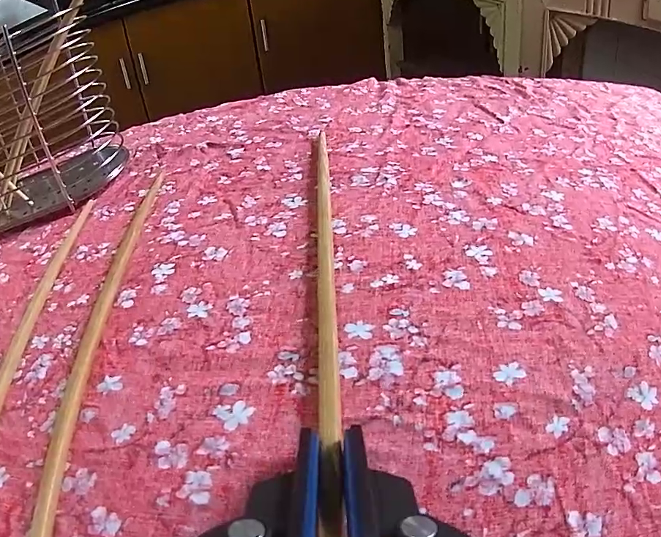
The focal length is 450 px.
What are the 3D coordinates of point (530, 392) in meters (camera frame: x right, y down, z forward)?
(0.066, 0.039, 0.133)

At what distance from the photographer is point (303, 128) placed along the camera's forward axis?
12.77 inches

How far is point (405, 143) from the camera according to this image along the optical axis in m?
0.291

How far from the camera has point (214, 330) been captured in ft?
0.549

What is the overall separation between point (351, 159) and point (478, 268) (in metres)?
0.123

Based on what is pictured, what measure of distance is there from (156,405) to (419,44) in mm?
1416

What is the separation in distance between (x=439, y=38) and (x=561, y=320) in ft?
4.593

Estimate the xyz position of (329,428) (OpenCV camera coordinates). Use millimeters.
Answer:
(0, 47, 127)

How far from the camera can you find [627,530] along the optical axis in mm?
92

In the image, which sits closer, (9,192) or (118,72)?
(9,192)

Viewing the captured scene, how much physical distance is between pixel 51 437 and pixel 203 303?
8.2 centimetres

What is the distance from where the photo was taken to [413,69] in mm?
1118

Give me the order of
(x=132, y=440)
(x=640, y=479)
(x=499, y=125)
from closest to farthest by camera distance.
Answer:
(x=640, y=479) < (x=132, y=440) < (x=499, y=125)

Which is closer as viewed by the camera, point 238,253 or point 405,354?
point 405,354

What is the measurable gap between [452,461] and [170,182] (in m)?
0.240

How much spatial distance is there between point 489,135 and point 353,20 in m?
1.201

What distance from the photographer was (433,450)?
121 mm

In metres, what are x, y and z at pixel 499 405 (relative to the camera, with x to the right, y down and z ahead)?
(0.054, 0.042, 0.131)

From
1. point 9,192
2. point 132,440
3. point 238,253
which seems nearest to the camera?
point 132,440

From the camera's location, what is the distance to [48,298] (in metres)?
0.196

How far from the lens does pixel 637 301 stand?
0.526ft

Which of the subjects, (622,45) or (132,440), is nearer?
(132,440)

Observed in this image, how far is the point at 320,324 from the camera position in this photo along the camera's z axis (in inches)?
6.46
